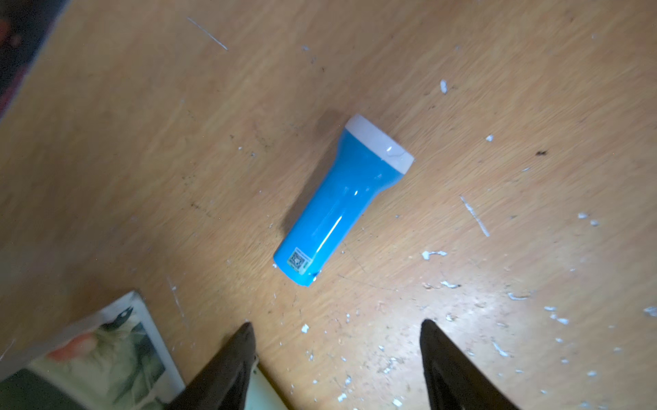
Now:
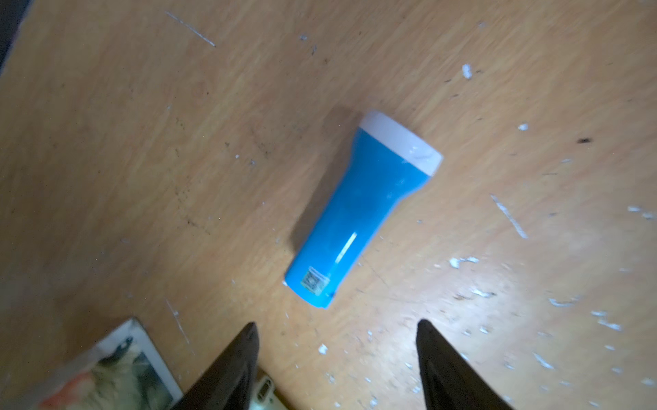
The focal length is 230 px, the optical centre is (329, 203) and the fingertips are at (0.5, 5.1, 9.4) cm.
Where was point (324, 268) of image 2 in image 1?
[308, 250]
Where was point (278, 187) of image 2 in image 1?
[275, 177]
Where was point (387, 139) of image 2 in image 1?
[366, 139]
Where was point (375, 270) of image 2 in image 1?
[356, 258]
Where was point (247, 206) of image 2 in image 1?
[246, 193]
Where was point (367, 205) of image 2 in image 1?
[349, 196]
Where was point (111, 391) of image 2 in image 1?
[110, 352]
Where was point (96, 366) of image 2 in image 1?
[98, 329]
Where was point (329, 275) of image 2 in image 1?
[313, 257]
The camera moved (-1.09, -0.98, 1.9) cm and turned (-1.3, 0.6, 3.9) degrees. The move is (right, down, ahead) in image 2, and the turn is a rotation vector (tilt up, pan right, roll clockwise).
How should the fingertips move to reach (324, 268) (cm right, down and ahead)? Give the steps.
Match in image 1: (308, 250)
Lens distortion: small
Corrected for the turn = (308, 250) rotated by (1.3, -0.6, -3.9) degrees = (309, 246)
Shift in y = 246 − 268 = -22 px
Pixels from centre = 246 − 203 = 43 px
Depth = (focal length × move down − pixels from centre × move ahead) ÷ shift = (230 × (-0.98) − 43 × 1.9) ÷ (-22) = (-225.4 − 81.7) ÷ (-22) = -307.1 ÷ (-22) = 14.0 cm
Right of the camera ≈ -0.3 cm
Down from the camera ≈ 3.7 cm
From the fingertips = (right, down, depth) − fingertips = (-0.3, 3.7, 14.0) − (0.5, 5.1, 9.4) = (-0.8, -1.4, 4.6) cm
Between the fingers? no
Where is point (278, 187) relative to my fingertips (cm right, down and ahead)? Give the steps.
Match in image 1: (275, 177)
Lens distortion: small, but non-square pixels can throw off triangulation
Depth ≈ 17.2 cm
Right of the camera = (x − centre x) × depth ÷ focal length = (278 − 329) × 17.2 ÷ 230 = -3.8 cm
Down from the camera = (y − centre y) × depth ÷ focal length = (187 − 203) × 17.2 ÷ 230 = -1.2 cm
From the fingertips = (right, down, depth) − fingertips = (-3.8, -1.2, 17.2) − (0.5, 5.1, 9.4) = (-4.3, -6.3, 7.8) cm
Between the fingers? no
